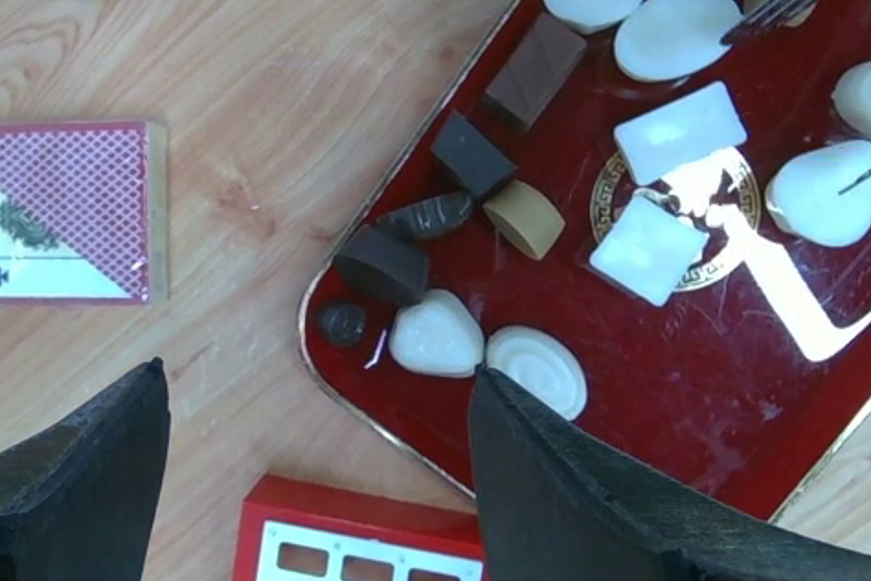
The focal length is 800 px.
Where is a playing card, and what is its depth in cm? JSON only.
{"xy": [37, 195], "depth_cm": 28.4}
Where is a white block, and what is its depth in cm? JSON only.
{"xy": [691, 127], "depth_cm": 25.2}
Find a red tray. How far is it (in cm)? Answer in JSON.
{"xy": [713, 398], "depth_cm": 27.1}
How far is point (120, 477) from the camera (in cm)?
11.0
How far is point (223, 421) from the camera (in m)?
0.30
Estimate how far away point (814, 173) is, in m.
0.24
